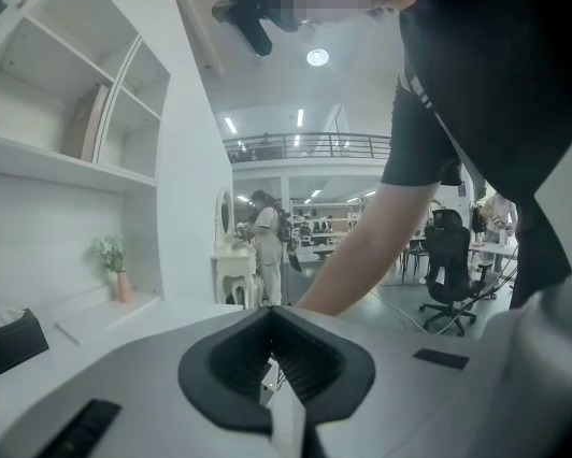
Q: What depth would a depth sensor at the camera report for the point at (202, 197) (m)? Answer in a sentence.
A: Measured from the camera, the point at (202, 197) is 1.2 m away.
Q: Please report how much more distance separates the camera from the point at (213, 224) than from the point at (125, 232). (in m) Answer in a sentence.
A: The point at (213, 224) is more remote from the camera than the point at (125, 232) by 1.0 m.
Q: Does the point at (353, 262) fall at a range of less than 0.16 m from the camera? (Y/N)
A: N
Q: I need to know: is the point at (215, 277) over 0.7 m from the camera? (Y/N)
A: Y
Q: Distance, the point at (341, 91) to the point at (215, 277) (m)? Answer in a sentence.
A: Between the point at (341, 91) and the point at (215, 277), the distance is 5.1 m.
